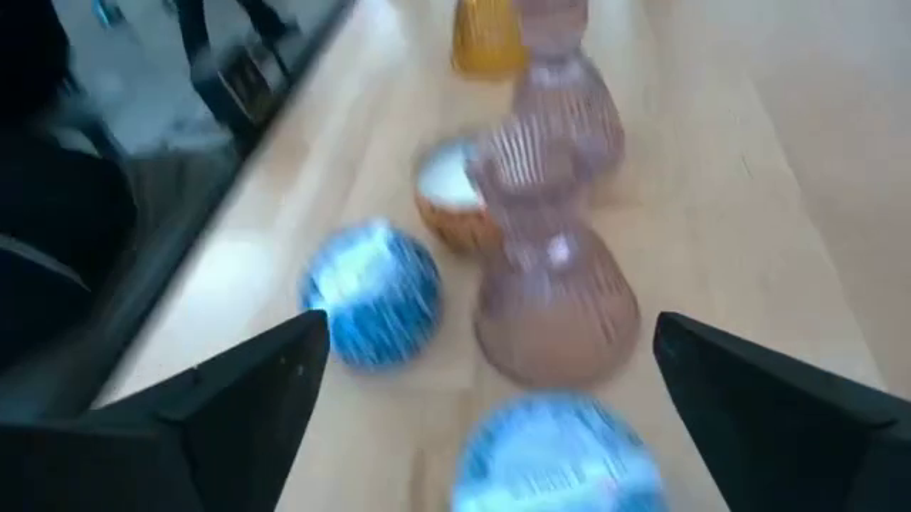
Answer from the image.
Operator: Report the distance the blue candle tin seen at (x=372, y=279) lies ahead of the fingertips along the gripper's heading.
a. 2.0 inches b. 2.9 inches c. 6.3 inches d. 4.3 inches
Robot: b.
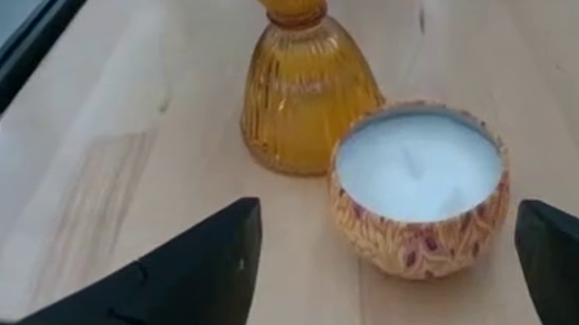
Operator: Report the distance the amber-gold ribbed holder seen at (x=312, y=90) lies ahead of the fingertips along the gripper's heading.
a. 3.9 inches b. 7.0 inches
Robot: a.
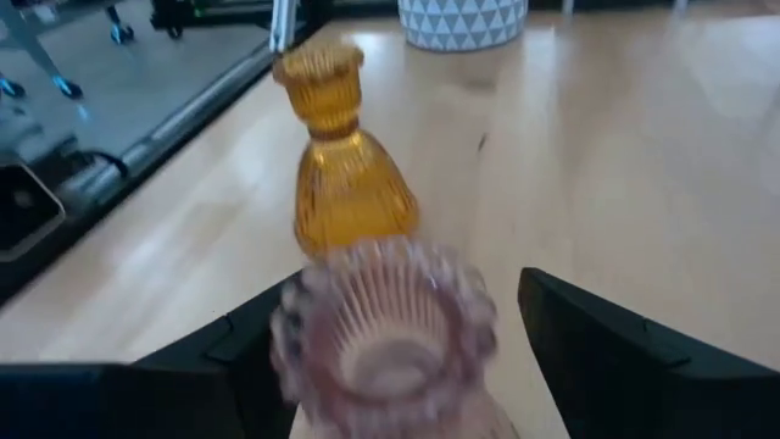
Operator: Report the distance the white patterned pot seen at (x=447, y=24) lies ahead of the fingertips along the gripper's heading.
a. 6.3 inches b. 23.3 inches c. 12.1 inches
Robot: c.
